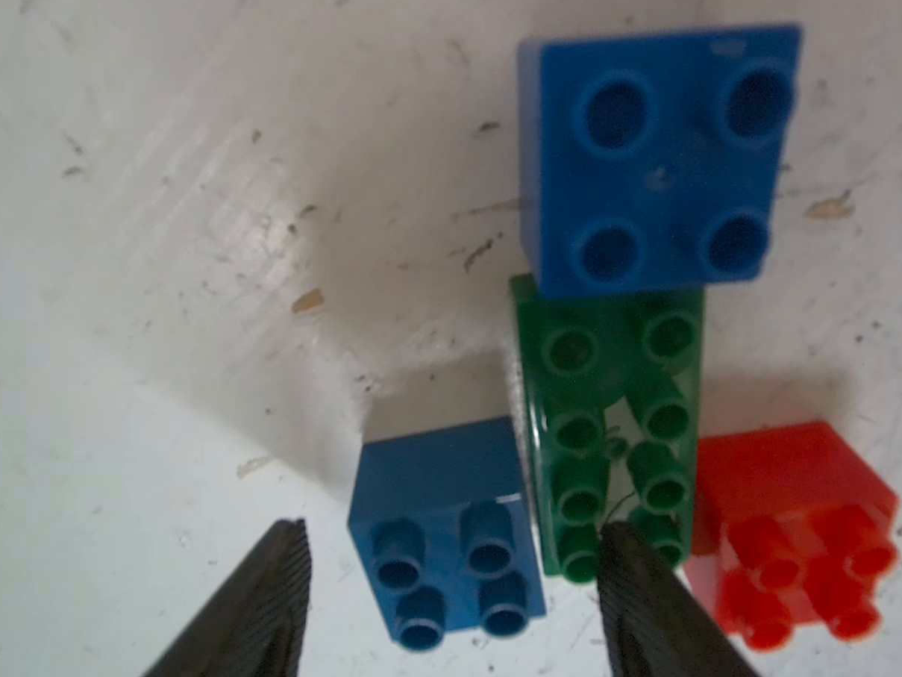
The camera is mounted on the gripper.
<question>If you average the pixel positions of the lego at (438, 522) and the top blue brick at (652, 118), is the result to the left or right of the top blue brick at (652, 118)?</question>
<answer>Left</answer>
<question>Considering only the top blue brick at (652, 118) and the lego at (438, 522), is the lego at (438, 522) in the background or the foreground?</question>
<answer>The background</answer>
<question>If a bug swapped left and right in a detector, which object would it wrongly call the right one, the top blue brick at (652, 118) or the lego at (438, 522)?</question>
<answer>The lego</answer>
